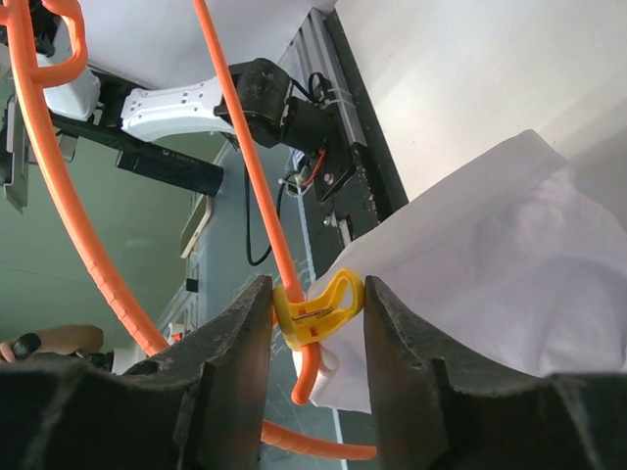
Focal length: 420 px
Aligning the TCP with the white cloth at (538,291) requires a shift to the right.
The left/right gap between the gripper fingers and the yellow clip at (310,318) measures 0.1 in to the left.
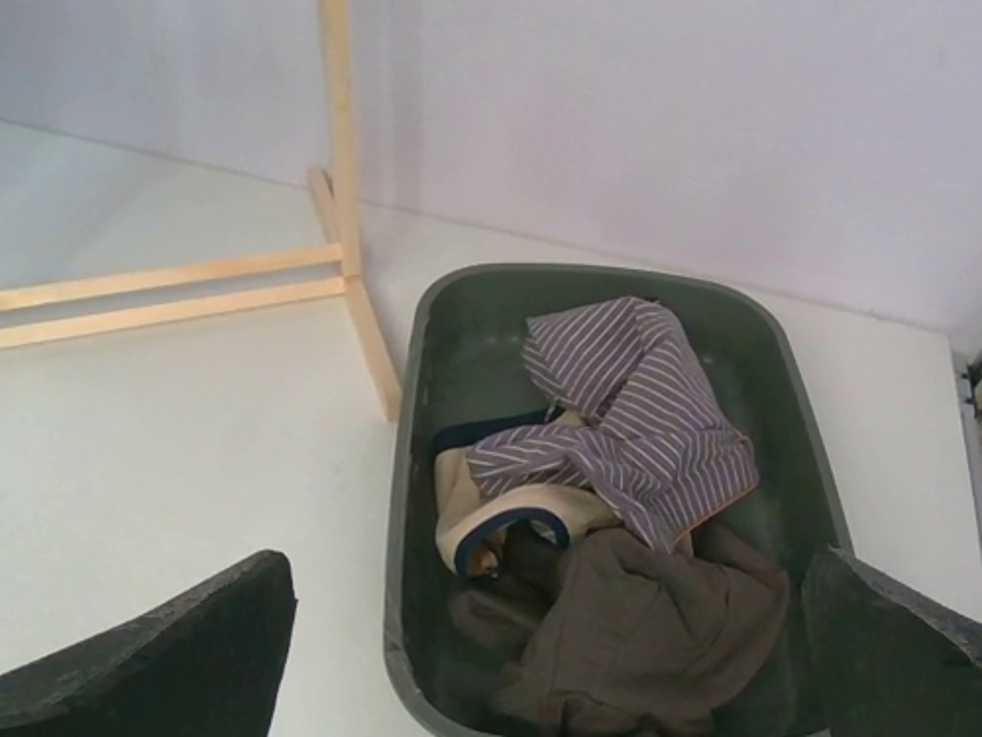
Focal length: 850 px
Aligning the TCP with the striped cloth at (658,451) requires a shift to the right.
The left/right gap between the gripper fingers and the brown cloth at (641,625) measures 1.7 in to the right.
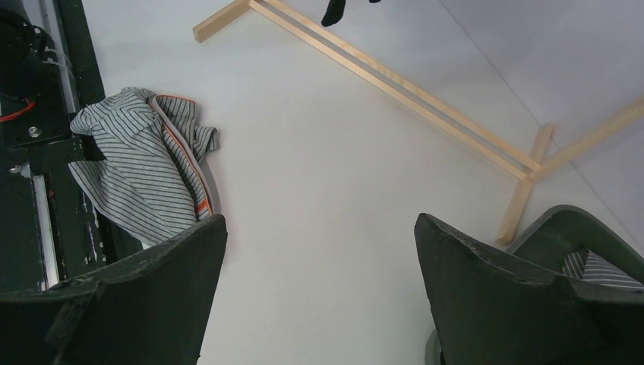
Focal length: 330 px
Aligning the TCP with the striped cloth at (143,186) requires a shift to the left.
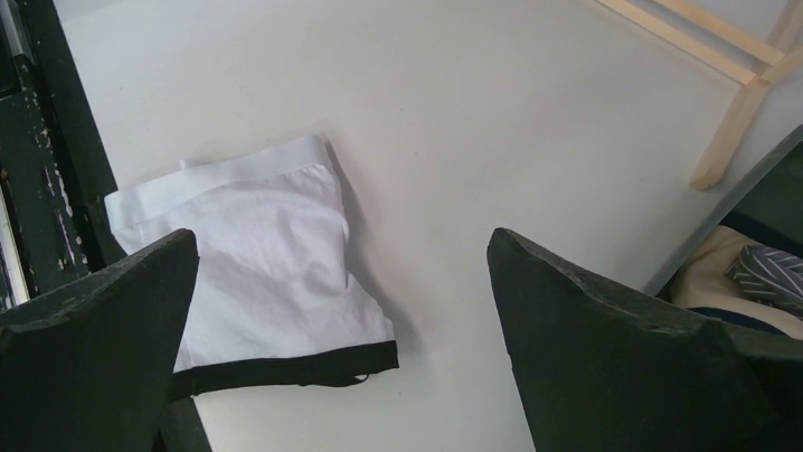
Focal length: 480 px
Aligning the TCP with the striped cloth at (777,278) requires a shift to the right.
